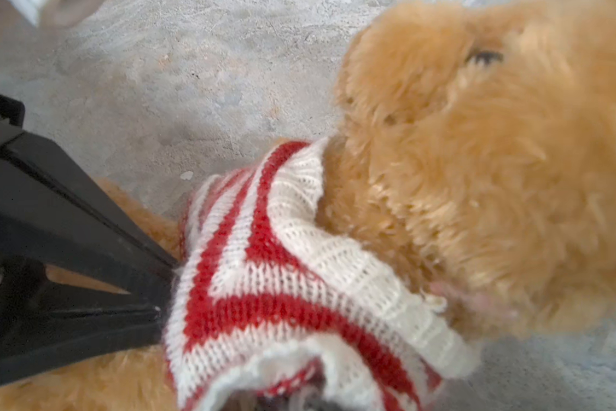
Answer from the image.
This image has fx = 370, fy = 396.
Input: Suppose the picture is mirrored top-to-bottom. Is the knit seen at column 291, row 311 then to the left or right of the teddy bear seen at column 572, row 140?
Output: left
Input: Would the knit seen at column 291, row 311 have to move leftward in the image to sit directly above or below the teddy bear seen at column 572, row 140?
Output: no
